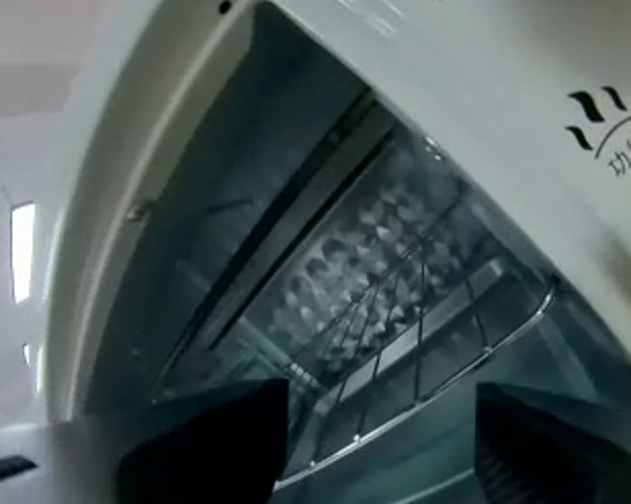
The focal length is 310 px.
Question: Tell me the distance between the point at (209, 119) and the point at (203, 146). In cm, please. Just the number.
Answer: 0.8

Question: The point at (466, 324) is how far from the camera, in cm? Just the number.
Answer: 24.1

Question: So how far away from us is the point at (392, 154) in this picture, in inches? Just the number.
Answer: 10.7

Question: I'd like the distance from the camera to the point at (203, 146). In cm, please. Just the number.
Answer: 7.2

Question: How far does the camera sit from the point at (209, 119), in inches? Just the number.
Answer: 2.6

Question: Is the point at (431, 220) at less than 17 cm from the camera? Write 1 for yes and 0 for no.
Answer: 0

